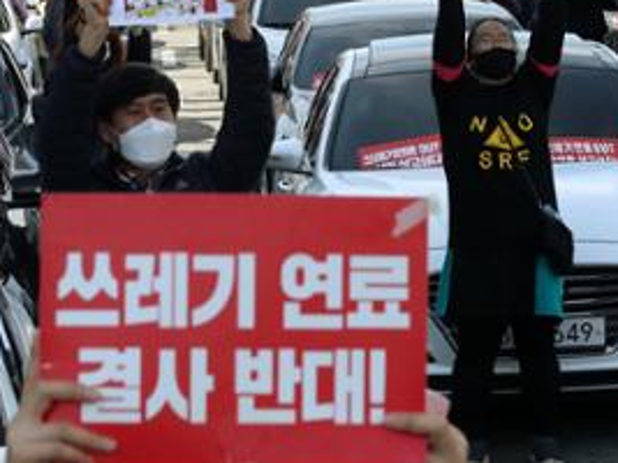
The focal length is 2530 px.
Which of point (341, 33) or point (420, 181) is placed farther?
point (341, 33)

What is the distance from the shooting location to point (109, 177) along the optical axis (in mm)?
6863

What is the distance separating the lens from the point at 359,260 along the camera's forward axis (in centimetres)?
296

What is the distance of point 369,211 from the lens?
117 inches

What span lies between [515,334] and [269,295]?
19.6ft

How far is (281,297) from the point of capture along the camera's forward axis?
2962mm

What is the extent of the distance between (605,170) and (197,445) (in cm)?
760

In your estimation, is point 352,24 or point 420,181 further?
point 352,24

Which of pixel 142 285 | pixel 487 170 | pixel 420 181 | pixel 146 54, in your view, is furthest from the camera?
pixel 146 54

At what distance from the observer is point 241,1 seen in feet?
22.9

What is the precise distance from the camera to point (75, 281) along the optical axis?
293 centimetres

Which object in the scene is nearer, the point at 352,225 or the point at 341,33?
the point at 352,225

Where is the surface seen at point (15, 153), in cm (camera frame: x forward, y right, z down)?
(1118, -129, -34)

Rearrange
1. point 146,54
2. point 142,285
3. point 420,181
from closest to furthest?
point 142,285 < point 420,181 < point 146,54

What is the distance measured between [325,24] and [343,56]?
4.22 metres

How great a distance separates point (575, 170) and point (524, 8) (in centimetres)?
1183

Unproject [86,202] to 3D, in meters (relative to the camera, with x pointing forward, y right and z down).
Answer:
(2.98, -0.26, -0.03)

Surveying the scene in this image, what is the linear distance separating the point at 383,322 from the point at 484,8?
11869 mm

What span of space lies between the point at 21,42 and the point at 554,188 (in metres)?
11.6

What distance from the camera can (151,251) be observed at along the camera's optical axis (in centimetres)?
293

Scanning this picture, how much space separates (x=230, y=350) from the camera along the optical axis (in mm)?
2957

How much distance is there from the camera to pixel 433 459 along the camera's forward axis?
2.89 metres

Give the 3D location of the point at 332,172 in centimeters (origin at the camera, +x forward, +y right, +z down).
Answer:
(1067, 10, -25)
